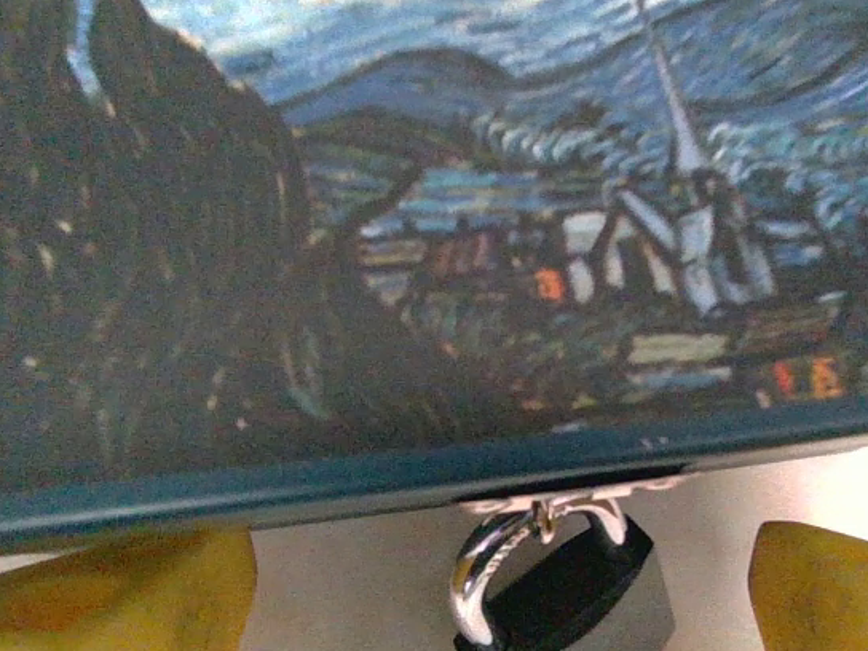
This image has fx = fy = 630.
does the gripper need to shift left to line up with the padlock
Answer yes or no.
no
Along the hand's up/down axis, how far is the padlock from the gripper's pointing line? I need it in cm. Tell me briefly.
Should be 0.3cm down.
